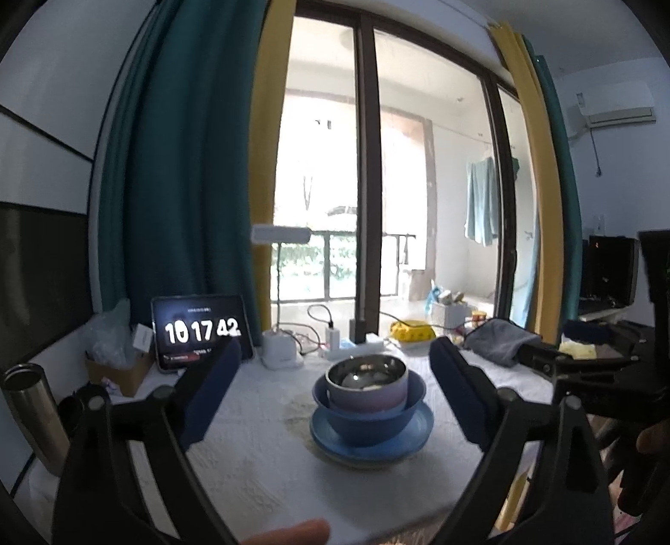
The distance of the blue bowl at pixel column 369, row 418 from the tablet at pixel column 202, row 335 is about 45cm.
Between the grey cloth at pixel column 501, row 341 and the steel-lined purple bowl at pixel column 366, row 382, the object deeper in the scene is the grey cloth.
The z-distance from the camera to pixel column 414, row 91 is 94cm.
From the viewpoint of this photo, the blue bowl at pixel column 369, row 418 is 30cm away.
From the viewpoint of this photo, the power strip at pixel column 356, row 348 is 70cm away.
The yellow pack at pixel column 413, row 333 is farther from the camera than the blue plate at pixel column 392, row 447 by 42cm.
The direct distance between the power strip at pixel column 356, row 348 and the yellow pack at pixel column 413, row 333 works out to 18cm.
